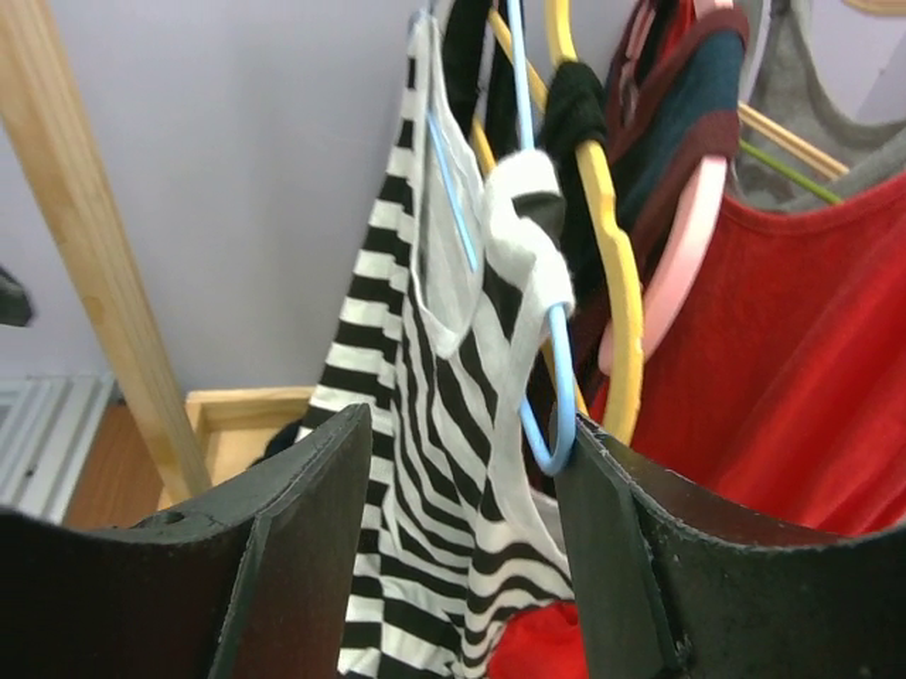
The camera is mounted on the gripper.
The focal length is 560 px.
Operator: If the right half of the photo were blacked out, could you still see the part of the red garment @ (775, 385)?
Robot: No.
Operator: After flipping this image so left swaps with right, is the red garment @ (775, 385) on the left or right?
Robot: Left.
